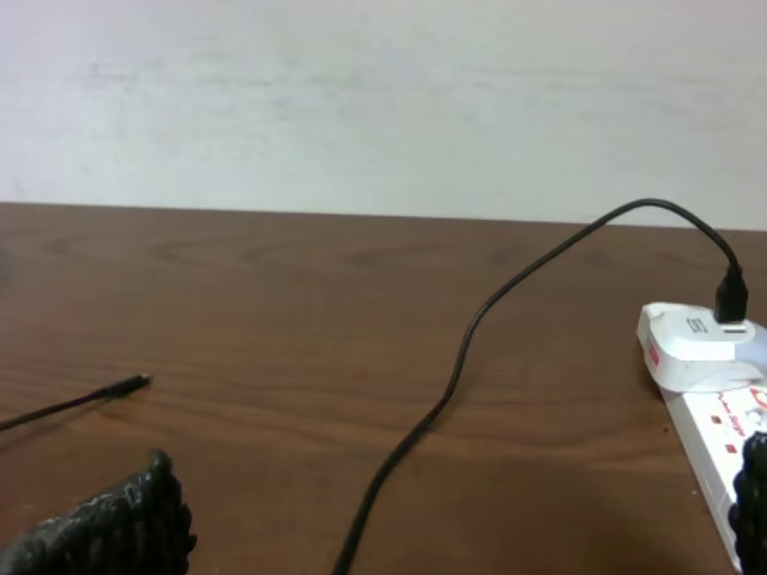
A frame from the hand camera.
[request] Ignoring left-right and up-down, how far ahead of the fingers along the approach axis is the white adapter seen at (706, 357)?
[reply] 0.211 m
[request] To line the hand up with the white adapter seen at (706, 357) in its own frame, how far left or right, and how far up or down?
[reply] Right by 0.149 m, then down by 0.090 m
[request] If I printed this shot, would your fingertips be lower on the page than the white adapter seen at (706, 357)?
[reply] Yes
